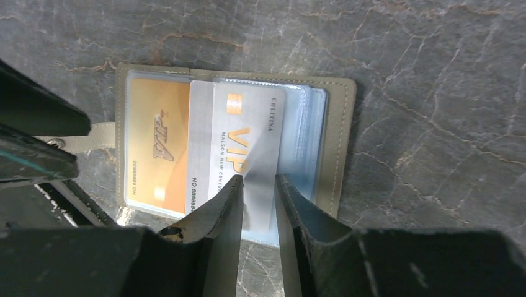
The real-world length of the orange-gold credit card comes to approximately 3.6 in.
